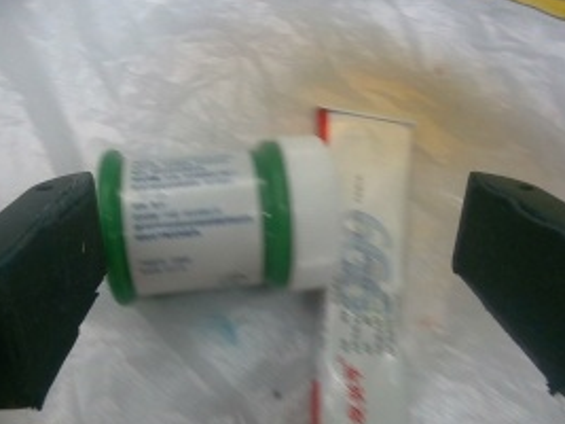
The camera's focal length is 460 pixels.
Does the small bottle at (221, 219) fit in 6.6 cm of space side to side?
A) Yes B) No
A) Yes
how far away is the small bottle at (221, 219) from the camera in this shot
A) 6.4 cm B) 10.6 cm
B) 10.6 cm
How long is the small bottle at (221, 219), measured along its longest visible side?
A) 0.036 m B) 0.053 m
B) 0.053 m
